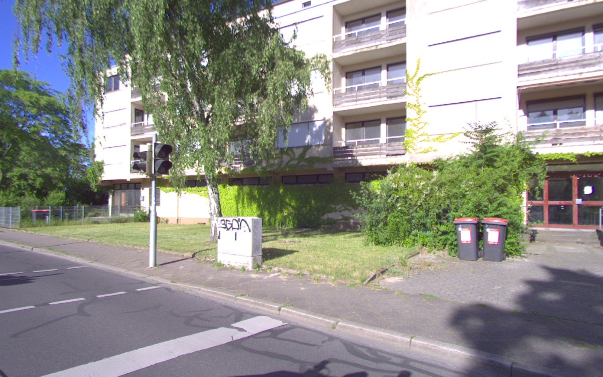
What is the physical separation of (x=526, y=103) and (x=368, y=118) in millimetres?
7221

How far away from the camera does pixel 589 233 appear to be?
13836mm

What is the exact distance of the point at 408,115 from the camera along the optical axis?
62.6 ft

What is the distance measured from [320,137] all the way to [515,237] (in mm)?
11837

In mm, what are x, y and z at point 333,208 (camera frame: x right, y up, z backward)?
(1778, -1067, -20842)

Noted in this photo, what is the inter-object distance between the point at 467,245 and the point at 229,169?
6870mm

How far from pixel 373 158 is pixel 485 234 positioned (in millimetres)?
10787

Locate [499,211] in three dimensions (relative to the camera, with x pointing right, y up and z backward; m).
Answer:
(5.30, -0.59, -10.00)

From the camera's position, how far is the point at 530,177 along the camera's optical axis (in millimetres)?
11807

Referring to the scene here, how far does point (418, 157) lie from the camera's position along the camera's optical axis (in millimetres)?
17409

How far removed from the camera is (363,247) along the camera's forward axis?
11.6m

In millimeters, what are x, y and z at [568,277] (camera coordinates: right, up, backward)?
(5417, -1749, -7590)

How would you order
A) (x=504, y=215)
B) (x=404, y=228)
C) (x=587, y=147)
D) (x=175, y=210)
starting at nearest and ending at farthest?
(x=504, y=215) < (x=404, y=228) < (x=587, y=147) < (x=175, y=210)

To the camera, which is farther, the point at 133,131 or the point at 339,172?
the point at 133,131

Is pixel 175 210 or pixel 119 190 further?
pixel 119 190

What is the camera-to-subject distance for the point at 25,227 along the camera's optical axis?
2115cm

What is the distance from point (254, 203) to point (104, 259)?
13209 mm

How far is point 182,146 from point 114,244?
14.4ft

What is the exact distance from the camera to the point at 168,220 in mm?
27302

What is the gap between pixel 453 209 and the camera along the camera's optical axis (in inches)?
430

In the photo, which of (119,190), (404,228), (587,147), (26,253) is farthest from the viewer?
(119,190)

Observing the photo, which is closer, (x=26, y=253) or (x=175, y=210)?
(x=26, y=253)

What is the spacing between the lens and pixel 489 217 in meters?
9.92
